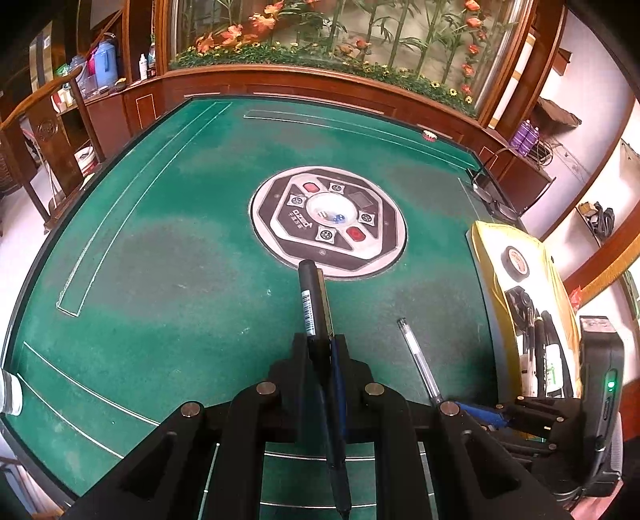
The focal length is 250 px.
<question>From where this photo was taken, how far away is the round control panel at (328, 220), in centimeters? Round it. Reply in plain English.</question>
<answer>Along the camera's viewing axis, the round control panel at (328, 220) is 28 centimeters out.</answer>
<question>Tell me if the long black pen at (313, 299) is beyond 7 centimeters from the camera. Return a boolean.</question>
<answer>true</answer>
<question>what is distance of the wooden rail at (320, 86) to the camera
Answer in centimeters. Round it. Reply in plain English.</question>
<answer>From where the picture was taken, the wooden rail at (320, 86) is about 93 centimeters away.</answer>
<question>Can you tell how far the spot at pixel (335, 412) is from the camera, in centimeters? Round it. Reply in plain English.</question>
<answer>The range from the camera to the spot at pixel (335, 412) is 11 centimeters.</answer>
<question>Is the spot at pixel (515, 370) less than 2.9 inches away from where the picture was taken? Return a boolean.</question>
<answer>false</answer>
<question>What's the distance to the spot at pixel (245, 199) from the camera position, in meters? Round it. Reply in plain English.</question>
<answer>The spot at pixel (245, 199) is at a depth of 0.28 meters.</answer>
